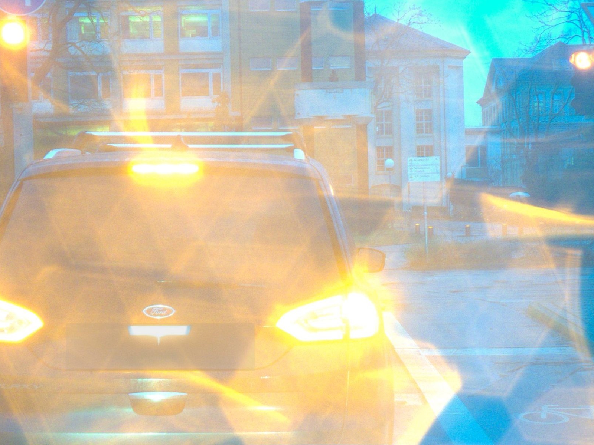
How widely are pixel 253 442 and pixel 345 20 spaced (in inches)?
2938

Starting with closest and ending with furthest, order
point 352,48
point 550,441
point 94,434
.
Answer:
point 94,434 < point 550,441 < point 352,48

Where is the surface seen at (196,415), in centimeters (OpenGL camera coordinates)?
(-37, -71, -470)

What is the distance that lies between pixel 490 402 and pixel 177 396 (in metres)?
8.15

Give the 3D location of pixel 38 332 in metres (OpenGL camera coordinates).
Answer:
(-0.96, -0.41, -4.75)

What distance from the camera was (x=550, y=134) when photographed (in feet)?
41.0

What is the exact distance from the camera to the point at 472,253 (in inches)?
497

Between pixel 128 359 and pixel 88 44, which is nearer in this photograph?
pixel 128 359

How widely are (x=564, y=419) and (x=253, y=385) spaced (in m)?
8.26

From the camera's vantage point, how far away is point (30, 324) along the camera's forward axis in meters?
4.76

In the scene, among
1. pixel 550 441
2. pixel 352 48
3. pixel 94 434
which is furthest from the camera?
pixel 352 48

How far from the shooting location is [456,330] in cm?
1257

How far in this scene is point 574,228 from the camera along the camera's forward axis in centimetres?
1254

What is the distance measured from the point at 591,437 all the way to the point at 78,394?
8.58 metres

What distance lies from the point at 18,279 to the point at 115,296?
1.24 ft

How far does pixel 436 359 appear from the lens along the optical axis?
12679 mm

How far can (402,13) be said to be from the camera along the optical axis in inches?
619

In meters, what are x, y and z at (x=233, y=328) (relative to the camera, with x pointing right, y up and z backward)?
(-0.24, -0.40, -4.77)

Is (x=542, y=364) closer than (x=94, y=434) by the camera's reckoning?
No

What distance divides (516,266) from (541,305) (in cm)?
45

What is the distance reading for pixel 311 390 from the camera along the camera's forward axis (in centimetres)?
473

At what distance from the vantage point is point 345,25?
256 feet

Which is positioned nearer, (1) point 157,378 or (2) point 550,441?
(1) point 157,378
